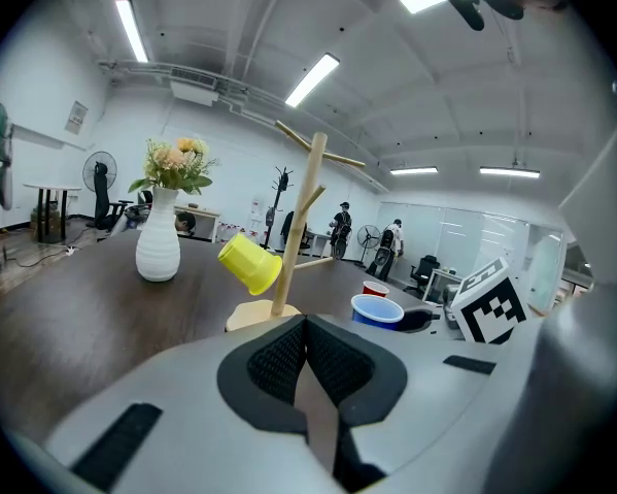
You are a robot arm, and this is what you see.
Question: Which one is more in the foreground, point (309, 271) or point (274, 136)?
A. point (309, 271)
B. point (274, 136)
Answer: A

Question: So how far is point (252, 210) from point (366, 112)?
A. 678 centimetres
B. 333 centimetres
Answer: B

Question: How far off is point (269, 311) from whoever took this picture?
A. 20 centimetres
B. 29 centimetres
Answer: B

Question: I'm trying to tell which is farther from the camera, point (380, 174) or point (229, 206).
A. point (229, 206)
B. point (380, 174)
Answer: B

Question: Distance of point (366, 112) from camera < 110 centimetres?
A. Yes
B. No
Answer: B

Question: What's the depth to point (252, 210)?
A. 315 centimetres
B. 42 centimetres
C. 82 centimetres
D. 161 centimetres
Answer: A

